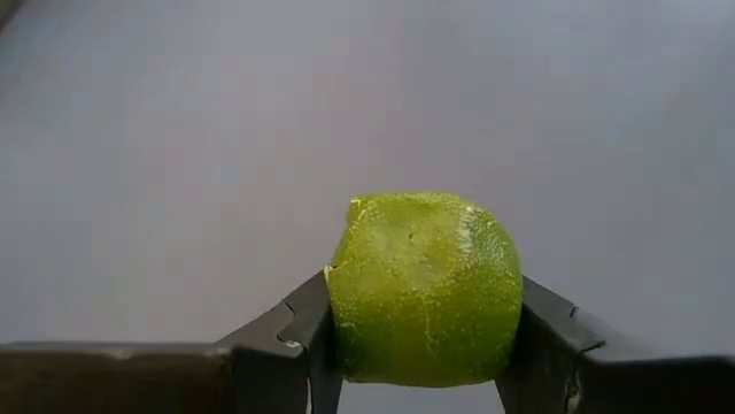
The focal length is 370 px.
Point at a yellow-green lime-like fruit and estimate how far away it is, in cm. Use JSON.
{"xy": [425, 283], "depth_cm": 7.1}
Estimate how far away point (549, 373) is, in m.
0.061
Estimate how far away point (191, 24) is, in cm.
24.4
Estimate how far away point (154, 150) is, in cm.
22.6
